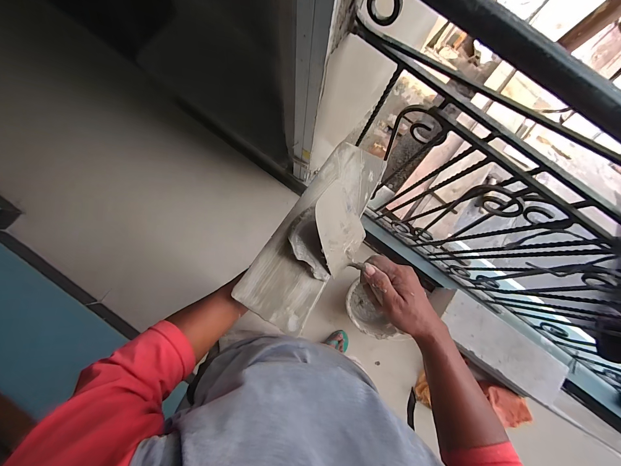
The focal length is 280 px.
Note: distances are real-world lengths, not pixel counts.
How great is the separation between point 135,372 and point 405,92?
188.4 cm

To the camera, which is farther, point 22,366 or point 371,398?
point 22,366

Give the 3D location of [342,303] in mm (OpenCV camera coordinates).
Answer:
(151, 335, 1317)

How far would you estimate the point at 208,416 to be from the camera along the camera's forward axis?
9.34 inches

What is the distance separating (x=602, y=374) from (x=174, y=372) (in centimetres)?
180.6

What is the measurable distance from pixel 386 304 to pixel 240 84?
167.5 centimetres

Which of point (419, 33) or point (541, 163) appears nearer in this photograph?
point (541, 163)

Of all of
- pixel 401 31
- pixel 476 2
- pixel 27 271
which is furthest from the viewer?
pixel 401 31

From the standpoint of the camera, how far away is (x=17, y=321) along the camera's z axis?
0.972 m

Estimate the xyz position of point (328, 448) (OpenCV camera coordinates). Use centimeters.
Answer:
(1.7, 20.1, 25.8)

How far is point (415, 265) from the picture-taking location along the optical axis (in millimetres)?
1363

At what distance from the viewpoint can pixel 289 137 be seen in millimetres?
1011

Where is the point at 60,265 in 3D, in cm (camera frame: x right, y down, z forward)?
(-115.8, 15.3, 128.0)

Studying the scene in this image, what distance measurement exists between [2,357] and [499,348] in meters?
1.894

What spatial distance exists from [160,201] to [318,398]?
154.2 cm

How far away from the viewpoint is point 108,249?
4.505ft

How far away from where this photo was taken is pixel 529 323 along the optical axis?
125.7 cm

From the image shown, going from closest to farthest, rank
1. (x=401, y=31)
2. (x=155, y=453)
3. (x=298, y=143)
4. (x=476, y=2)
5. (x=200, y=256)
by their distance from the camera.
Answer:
(x=155, y=453), (x=476, y=2), (x=298, y=143), (x=401, y=31), (x=200, y=256)

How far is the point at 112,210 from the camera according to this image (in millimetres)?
1444

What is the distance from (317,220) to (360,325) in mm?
948

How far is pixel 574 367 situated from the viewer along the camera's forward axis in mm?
1323

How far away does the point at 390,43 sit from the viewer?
1.674 feet

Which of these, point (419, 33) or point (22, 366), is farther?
point (419, 33)
